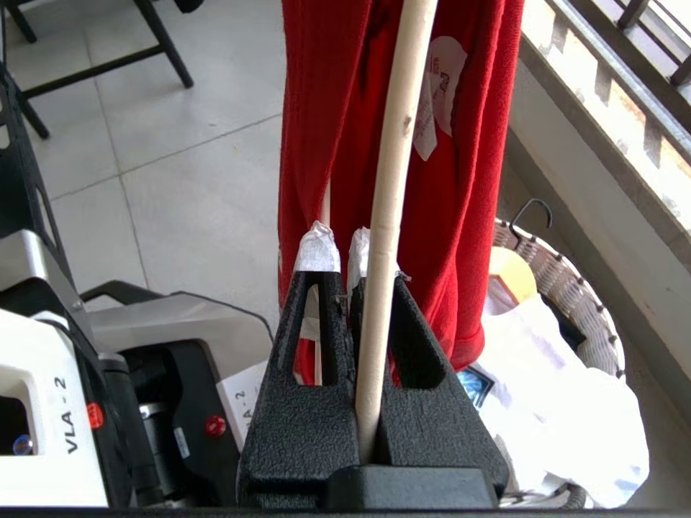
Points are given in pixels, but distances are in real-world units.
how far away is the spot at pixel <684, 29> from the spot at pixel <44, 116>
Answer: 142 centimetres
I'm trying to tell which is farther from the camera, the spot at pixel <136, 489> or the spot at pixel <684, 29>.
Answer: the spot at pixel <684, 29>
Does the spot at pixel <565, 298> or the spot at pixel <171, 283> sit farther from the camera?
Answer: the spot at pixel <171, 283>
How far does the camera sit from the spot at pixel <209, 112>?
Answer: 119 centimetres
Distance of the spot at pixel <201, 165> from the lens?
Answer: 113 centimetres
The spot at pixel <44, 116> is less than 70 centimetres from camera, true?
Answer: nope
